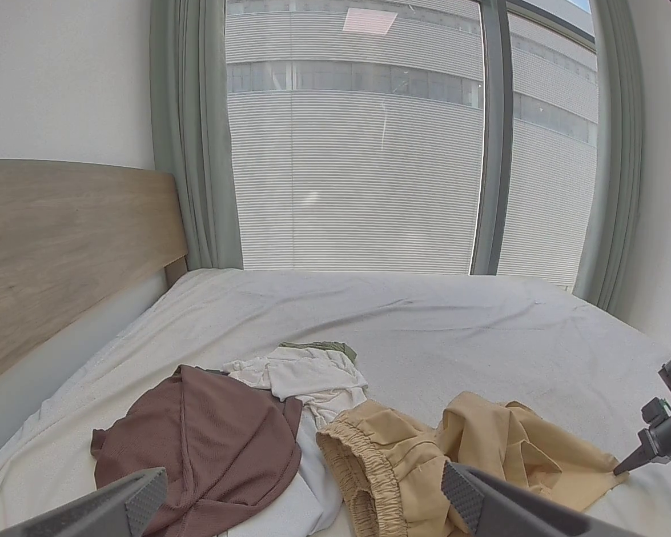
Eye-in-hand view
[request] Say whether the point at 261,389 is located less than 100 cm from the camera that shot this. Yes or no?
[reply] Yes
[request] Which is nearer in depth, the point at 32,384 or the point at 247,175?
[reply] I'd say the point at 32,384.
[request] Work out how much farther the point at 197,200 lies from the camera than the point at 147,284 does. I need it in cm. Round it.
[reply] 21 cm behind.
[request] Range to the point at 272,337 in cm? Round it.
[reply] It's roughly 72 cm from the lens.
